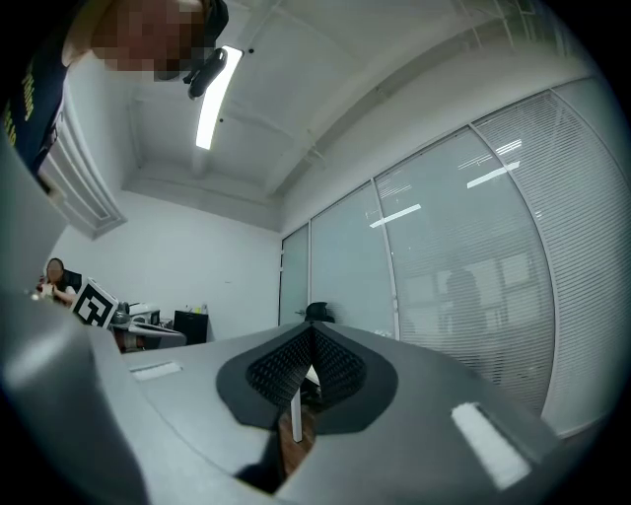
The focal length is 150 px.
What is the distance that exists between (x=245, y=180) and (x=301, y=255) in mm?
2108

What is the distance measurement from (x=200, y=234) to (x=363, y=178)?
252.2 centimetres

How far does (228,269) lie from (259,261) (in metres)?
0.569

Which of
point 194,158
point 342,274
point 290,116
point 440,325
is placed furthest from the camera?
point 194,158

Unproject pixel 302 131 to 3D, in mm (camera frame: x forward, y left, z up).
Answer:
(1943, 181, 1827)

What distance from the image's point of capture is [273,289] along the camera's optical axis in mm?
2593

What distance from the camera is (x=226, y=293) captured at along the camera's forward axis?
2.093 m

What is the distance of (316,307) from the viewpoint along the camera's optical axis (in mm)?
1576

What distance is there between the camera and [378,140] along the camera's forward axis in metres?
1.487

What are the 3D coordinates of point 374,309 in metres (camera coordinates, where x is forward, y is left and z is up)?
(1.196, -0.526, -0.520)

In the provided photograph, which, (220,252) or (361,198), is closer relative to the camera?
(361,198)

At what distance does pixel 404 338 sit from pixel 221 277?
246.6cm

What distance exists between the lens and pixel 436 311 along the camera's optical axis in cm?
80.6

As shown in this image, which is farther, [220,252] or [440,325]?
[220,252]

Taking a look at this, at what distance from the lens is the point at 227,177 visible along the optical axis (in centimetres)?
265.8

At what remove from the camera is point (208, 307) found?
6.133 feet

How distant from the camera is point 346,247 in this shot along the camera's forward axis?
1608 mm

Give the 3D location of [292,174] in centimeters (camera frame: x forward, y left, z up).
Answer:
(284.5, 44.2, 155.4)

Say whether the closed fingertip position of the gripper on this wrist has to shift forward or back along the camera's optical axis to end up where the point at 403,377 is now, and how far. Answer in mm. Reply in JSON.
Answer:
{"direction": "back", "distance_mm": 59}

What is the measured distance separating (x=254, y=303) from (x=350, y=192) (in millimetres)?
2229

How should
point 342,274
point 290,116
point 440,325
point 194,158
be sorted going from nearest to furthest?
point 440,325 → point 342,274 → point 290,116 → point 194,158

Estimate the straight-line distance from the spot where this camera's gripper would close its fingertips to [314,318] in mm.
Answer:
1630

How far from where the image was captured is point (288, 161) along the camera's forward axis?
235.8cm

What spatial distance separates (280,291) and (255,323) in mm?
695

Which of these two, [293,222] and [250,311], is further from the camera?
[293,222]

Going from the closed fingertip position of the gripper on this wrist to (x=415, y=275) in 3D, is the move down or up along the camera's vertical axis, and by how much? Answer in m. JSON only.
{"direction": "down", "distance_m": 0.143}

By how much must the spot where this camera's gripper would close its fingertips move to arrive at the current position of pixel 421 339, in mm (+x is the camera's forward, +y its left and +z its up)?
(717, -770, -587)
